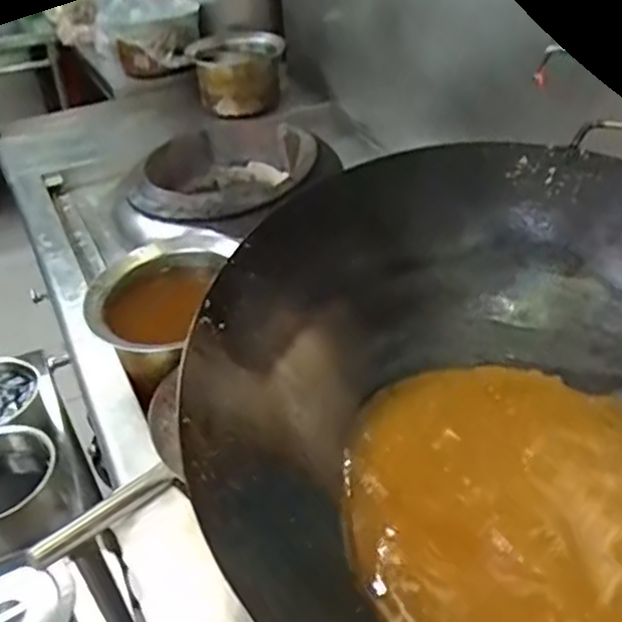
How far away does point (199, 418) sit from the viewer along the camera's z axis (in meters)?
0.646

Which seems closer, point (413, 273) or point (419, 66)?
point (413, 273)

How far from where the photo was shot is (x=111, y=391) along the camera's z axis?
3.365 feet

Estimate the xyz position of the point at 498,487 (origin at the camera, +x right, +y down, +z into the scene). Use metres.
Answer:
(0.204, 0.192, 0.715)

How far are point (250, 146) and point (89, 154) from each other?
1.421 feet

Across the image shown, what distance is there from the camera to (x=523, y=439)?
0.768m

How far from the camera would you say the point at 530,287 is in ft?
2.841

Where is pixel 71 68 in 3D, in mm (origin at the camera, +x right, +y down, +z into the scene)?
(-715, -724, 1961)

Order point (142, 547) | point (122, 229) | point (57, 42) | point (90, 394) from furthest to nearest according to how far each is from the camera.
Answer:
1. point (57, 42)
2. point (122, 229)
3. point (90, 394)
4. point (142, 547)

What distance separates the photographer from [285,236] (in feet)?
2.521

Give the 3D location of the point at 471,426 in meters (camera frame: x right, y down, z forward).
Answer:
(0.192, 0.139, 0.788)

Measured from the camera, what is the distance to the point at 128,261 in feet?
3.634

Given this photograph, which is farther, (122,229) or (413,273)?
(122,229)

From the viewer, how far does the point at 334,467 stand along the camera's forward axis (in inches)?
29.91

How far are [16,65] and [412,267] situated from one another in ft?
4.328

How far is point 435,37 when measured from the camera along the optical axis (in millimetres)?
1472

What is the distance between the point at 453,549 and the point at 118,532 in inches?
17.39

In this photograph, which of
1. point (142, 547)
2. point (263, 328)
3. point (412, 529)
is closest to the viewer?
point (412, 529)

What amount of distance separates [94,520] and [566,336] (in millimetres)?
640

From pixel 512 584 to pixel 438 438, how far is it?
18.4 centimetres

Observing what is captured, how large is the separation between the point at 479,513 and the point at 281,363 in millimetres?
270

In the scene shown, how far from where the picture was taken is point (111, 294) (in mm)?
1072

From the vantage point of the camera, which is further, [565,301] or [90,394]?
[90,394]
